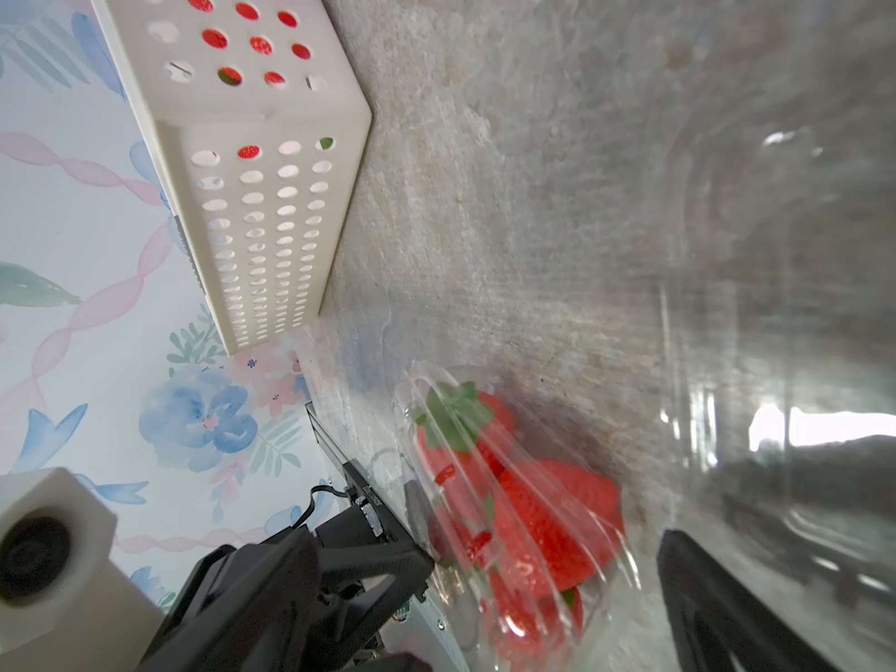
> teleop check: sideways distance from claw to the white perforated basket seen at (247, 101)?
left by 3.7in
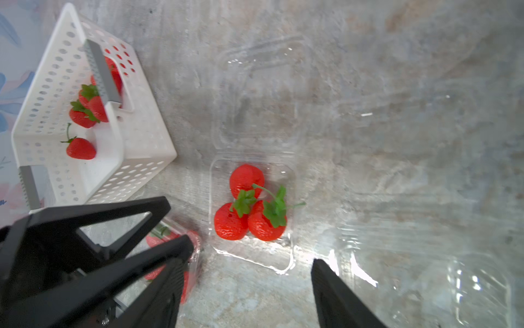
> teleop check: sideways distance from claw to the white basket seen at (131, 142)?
left by 5.3in
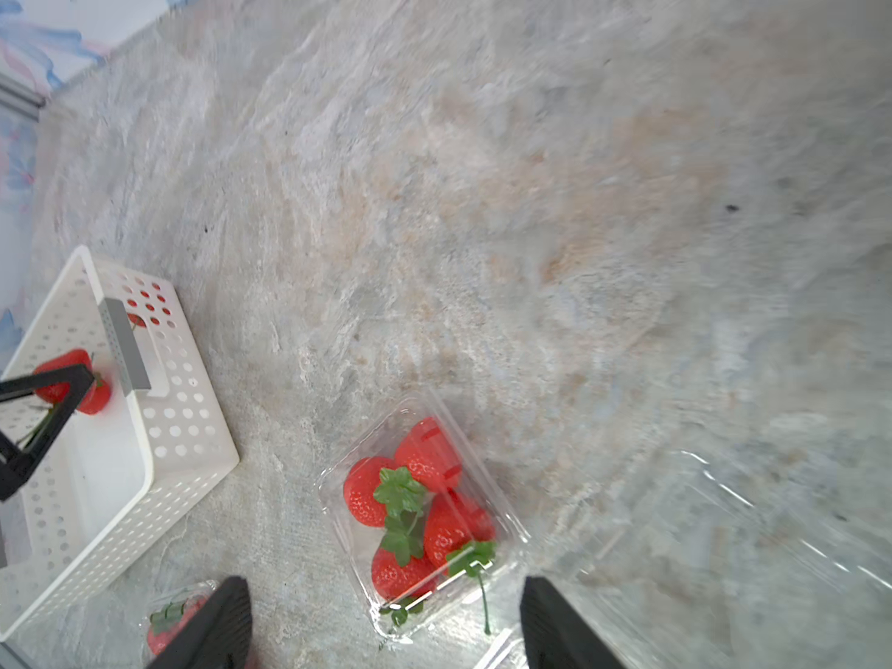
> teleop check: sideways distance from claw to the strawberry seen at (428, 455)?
right by 0.7in
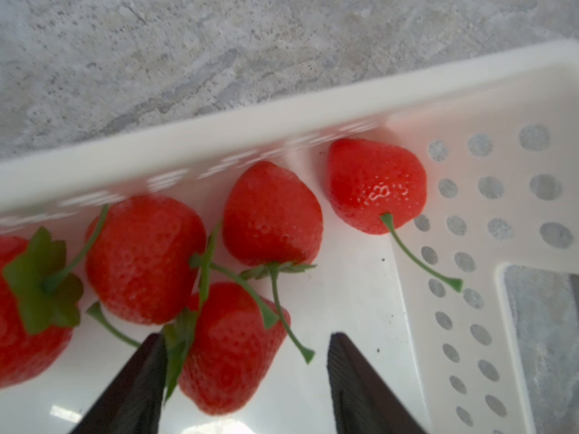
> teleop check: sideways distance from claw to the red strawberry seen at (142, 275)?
left by 1.3in
